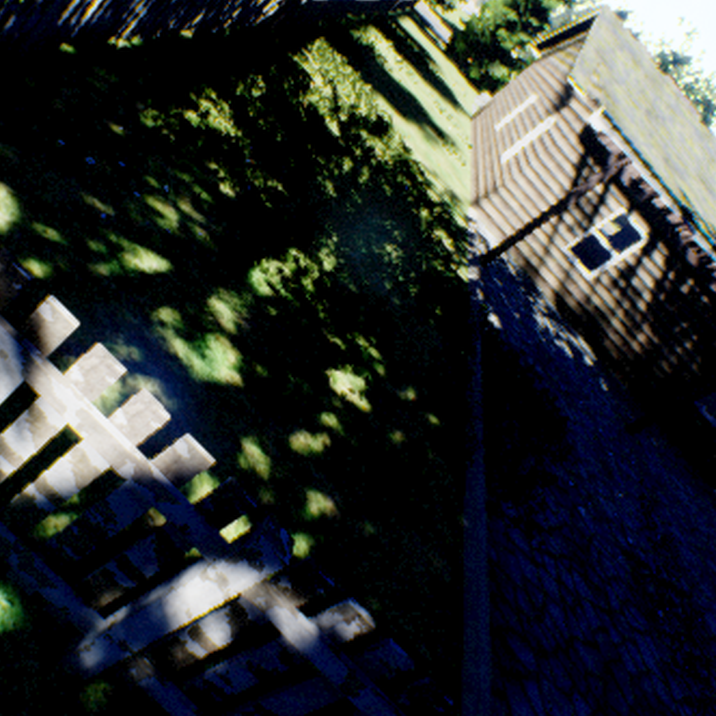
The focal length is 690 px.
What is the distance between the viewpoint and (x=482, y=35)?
39.3 m

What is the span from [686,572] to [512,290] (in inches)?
234

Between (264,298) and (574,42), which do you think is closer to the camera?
(264,298)

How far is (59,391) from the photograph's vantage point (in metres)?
2.35

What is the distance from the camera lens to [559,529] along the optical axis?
8818 millimetres

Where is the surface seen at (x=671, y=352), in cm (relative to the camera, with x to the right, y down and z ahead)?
(740, -22, 1783)

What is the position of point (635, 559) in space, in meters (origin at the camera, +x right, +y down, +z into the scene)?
(3.76, 2.76, 10.47)

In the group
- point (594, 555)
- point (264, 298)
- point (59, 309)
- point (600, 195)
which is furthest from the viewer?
point (600, 195)

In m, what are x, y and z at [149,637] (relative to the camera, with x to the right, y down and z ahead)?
(-0.85, 1.12, 2.79)

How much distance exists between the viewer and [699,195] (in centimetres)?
1925

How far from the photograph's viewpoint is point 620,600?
29.6ft

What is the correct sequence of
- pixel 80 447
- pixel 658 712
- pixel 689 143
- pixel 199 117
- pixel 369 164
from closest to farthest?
1. pixel 80 447
2. pixel 199 117
3. pixel 658 712
4. pixel 369 164
5. pixel 689 143

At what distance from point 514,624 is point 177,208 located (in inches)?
187

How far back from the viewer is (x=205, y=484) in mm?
4318

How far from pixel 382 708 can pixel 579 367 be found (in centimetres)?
1349

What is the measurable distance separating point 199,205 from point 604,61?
17.4 metres

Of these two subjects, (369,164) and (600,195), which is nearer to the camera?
(369,164)

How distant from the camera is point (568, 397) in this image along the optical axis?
13108 mm

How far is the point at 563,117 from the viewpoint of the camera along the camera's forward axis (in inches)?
683

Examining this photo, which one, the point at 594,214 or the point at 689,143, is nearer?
the point at 594,214

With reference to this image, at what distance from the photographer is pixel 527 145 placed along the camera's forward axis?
17.8 metres

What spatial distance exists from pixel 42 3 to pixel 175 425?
341cm

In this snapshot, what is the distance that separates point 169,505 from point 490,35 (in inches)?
1631
